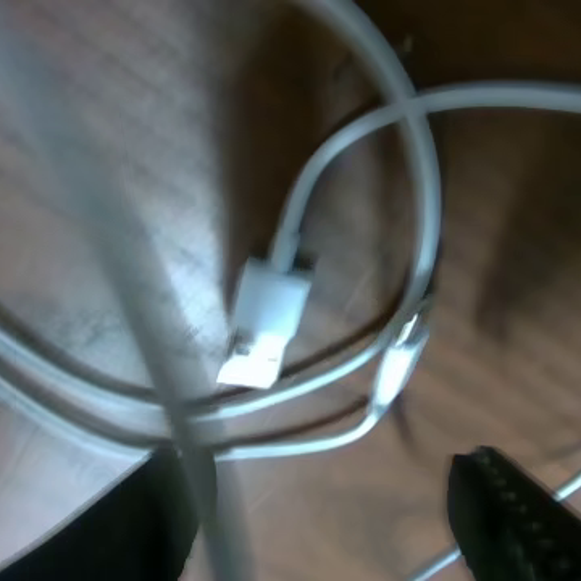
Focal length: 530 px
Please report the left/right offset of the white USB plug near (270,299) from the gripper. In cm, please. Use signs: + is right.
-1.1

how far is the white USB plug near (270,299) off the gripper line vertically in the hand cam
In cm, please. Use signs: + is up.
2.4

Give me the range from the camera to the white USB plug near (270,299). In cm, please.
10.7

